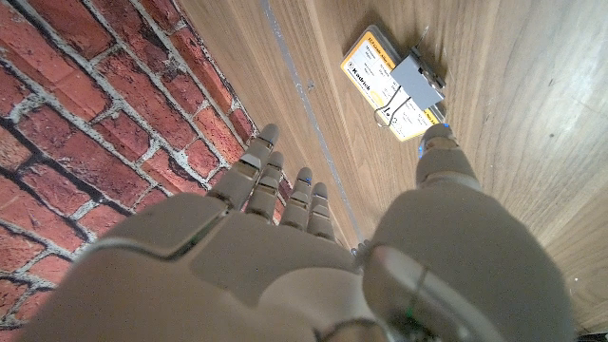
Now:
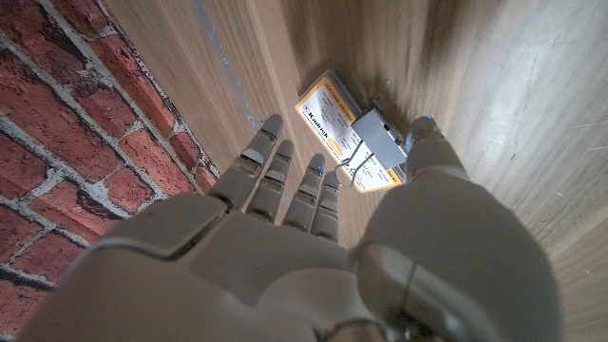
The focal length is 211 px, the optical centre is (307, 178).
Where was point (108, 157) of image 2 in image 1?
[187, 130]
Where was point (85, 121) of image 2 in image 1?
[170, 101]
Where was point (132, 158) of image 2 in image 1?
[203, 131]
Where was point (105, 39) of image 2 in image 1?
[179, 32]
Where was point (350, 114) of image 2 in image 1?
[390, 63]
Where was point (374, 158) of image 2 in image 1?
[412, 101]
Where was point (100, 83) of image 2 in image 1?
[178, 69]
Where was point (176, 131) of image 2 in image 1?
[233, 108]
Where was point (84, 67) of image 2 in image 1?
[167, 57]
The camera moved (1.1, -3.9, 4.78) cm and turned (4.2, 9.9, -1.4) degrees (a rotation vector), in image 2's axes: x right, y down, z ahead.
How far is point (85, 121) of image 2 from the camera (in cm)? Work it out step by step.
Match in image 1: (170, 101)
Lens distortion: small, but non-square pixels can throw off triangulation
Depth ≈ 35.1 cm
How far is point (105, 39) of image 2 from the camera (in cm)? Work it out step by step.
Match in image 1: (179, 32)
Lens distortion: small, but non-square pixels can throw off triangulation
Depth ≈ 36.8 cm
